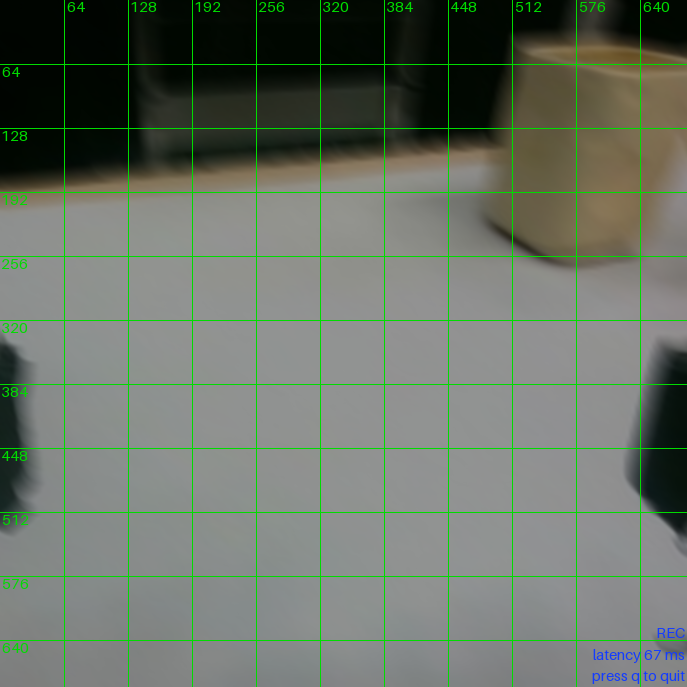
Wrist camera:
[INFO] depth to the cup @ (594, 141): 33.0 cm
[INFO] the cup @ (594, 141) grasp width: 10.0 cm
